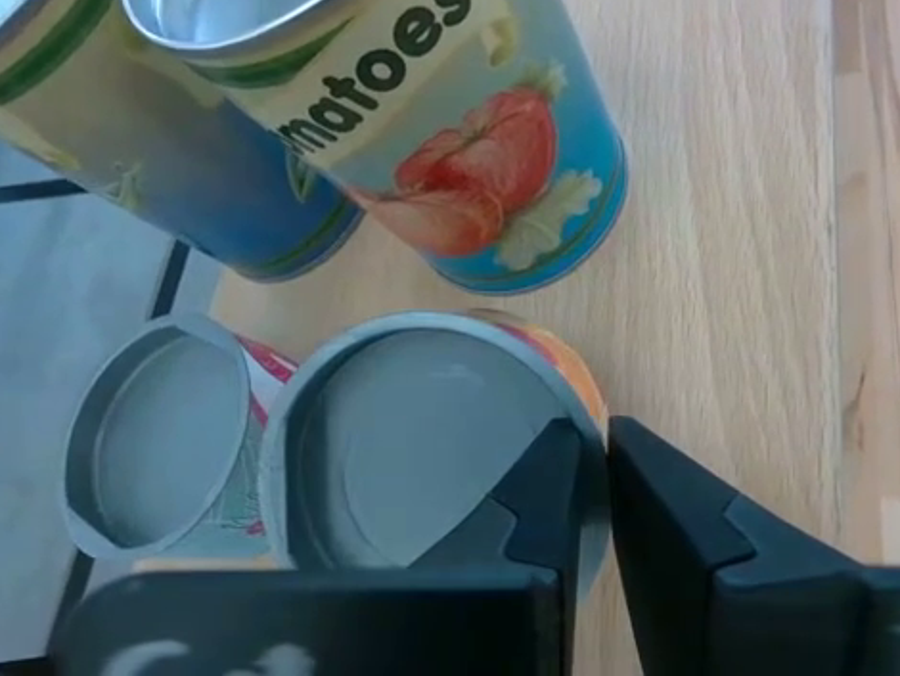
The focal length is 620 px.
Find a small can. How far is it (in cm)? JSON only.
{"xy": [173, 410], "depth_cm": 16.2}
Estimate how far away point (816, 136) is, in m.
0.16
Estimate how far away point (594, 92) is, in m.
0.14
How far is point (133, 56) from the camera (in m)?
0.13
